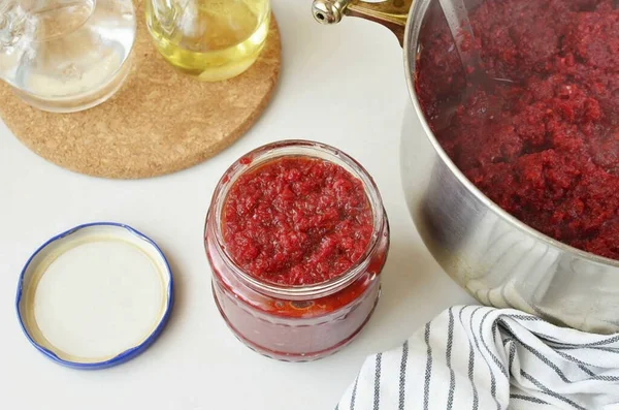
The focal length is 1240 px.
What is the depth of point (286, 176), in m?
0.62
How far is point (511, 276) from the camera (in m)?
0.60
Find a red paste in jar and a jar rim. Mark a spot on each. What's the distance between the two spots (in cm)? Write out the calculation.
Red paste in jar: pixel (297, 221), depth ≈ 60.8 cm
Jar rim: pixel (295, 152), depth ≈ 63.2 cm
Offset in the image plane ≈ 3.5 cm
Depth offset = 63.2 - 60.8 = 2.4 cm
Straight-line distance = √(offset in the image plane² + depth offset²) = √(3.5² + 2.4²) = 4.2 cm
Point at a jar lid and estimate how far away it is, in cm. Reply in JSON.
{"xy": [95, 294], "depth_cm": 65.6}
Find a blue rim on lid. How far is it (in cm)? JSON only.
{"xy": [53, 255], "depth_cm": 66.5}
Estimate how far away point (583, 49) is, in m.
0.66
